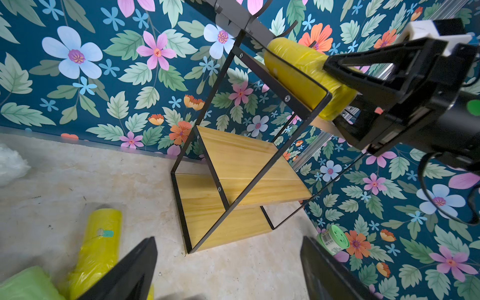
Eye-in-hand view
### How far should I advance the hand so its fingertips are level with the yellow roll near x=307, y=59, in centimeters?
16.9

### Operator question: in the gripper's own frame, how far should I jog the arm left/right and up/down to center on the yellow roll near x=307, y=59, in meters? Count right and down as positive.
[+0.093, -0.089]

